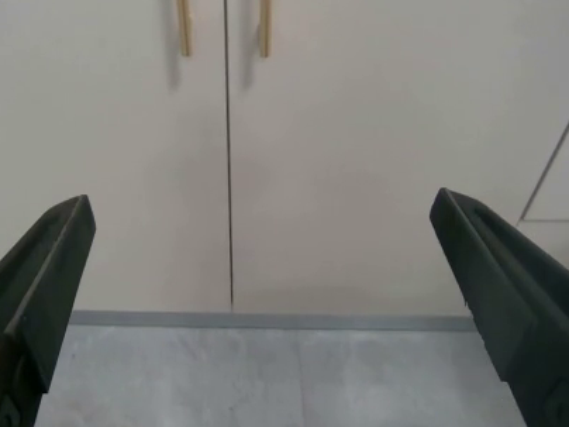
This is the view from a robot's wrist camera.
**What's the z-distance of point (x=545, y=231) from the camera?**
It's 67.7 cm away.

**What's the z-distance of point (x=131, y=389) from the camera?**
It's 74.1 cm away.

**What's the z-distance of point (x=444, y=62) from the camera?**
It's 51.4 cm away.

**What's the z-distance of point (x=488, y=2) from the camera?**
It's 47.8 cm away.

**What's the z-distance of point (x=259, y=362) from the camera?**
It's 80.2 cm away.

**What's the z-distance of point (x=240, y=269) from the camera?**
It's 69.6 cm away.

